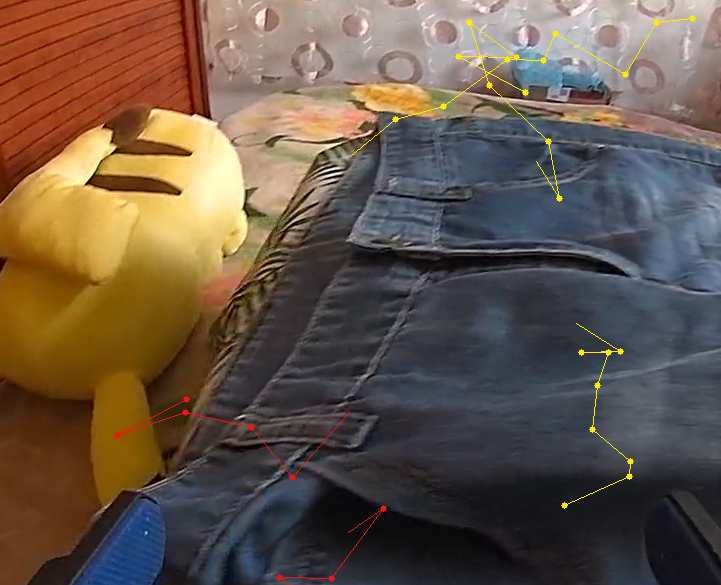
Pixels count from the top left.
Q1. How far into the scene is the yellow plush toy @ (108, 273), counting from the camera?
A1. 423 mm.

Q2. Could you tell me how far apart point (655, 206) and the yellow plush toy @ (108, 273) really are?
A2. 399 mm.

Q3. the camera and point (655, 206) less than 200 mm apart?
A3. No.

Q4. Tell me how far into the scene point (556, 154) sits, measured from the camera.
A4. 414 mm.

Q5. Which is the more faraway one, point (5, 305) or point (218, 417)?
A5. Point (5, 305).

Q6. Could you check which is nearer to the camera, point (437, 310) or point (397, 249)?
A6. Point (437, 310).

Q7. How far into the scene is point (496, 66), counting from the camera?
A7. 1926 mm.

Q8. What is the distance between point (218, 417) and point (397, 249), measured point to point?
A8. 108 mm.

